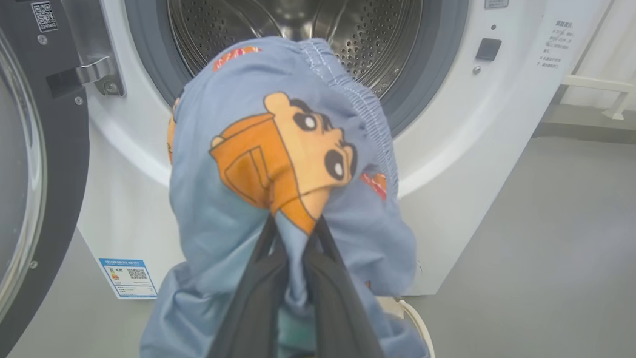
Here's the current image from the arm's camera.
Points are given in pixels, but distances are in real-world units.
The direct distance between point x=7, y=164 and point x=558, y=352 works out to 81.4 cm.
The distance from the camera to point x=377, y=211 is 11.2 cm.
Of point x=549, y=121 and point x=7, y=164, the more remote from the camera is point x=549, y=121.
